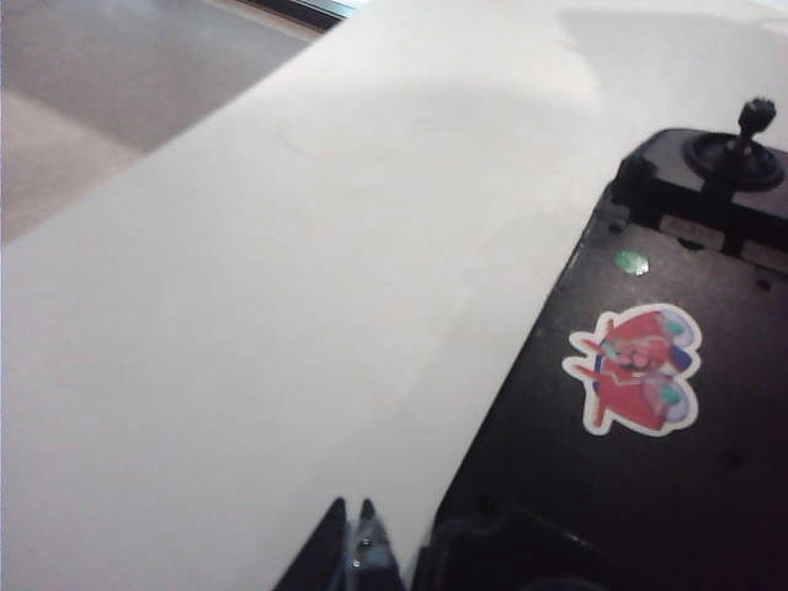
What is the projected distance from the fingertips to the red cartoon sticker along the approach direction?
1: 4.0 centimeters 2: 2.8 centimeters 3: 5.8 centimeters

3

to reach the red cartoon sticker do the jaws go right?
1: No 2: Yes

2

